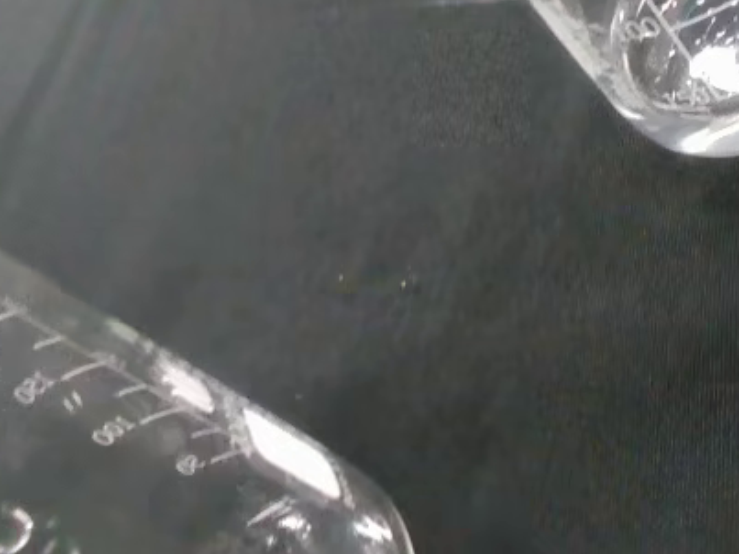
Prompt: how far away is point x=37, y=140 from the camera in this shot
Give it in inches. Leave out the unit.
Response: 16.0

Prompt: how far away is point x=732, y=510 from the camera in this shot
Give it in inches. Leave out the unit.
Response: 6.3

Prompt: how far away is point x=496, y=0 from the camera in this shot
Give it in inches. Leave out the unit.
Response: 10.5

Prompt: how far away is point x=580, y=19 from the camera in this shot
Give it in inches. Leave out the unit.
Response: 7.0

Prompt: how far away is point x=547, y=358 from the camera in this shot
Give it in inches. Leave out the unit.
Response: 7.8

